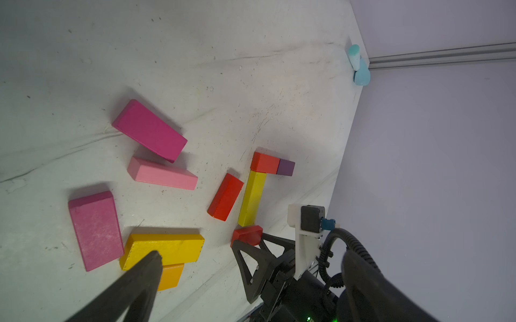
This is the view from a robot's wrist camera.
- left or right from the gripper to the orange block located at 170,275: left
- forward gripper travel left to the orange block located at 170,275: 2.9 in
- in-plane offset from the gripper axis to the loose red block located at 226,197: 1.5 in left / 3.0 in down
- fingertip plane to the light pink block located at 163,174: 3.4 in
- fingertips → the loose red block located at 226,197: 6.7 in
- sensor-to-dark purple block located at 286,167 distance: 14.2 in
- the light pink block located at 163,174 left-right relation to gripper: left
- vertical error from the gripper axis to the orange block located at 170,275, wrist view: 5.1 in down
